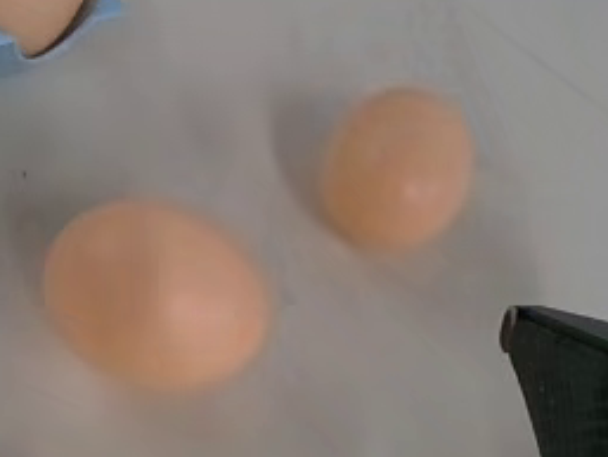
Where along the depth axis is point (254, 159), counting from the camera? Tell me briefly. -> Along the camera's viewing axis, point (254, 159) is 10.0 inches out.
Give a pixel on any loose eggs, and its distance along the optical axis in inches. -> (154, 294), 6.6 inches
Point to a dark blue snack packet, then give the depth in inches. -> I don't see the dark blue snack packet anywhere in the frame.
